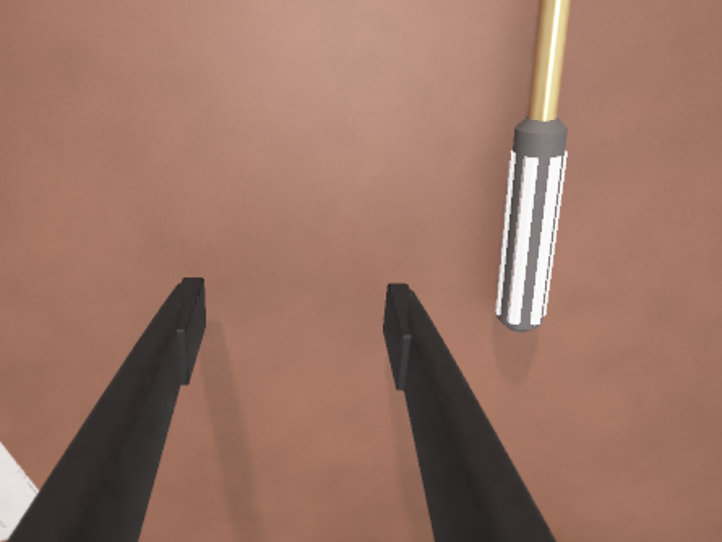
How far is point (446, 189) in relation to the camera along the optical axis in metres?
0.183

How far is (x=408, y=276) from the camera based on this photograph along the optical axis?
19.6 cm

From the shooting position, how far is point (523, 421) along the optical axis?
0.230 metres

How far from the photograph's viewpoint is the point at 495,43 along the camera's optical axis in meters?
0.164

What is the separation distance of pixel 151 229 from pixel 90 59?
2.14 inches

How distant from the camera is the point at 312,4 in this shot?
0.154m

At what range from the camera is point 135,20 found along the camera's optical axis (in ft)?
0.495

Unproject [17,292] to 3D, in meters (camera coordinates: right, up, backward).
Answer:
(-0.117, -0.007, -0.184)

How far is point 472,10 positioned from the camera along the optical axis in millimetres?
160

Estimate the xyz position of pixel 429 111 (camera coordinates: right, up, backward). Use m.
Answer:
(0.020, 0.048, -0.171)

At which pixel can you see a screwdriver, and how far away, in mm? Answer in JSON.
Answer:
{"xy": [539, 148], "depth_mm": 165}

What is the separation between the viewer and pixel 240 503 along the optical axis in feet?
0.775
